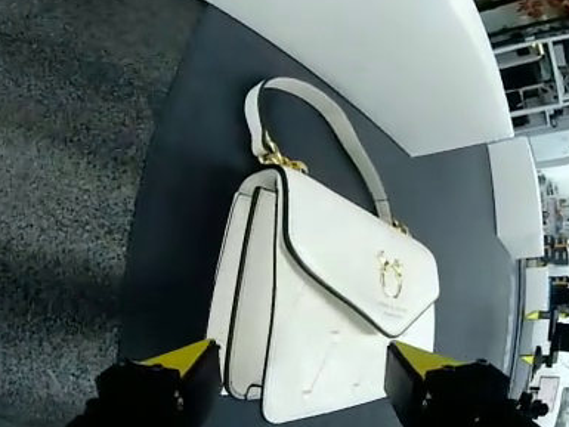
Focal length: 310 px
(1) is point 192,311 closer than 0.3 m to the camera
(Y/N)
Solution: Y
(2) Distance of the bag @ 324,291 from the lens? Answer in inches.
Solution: roughly 6.3 in
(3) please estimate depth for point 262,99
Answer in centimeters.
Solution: roughly 23.5 cm
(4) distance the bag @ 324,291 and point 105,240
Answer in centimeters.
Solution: roughly 12.1 cm
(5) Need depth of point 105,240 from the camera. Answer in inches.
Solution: roughly 5.8 in
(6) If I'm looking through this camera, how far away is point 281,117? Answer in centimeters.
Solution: roughly 24.6 cm
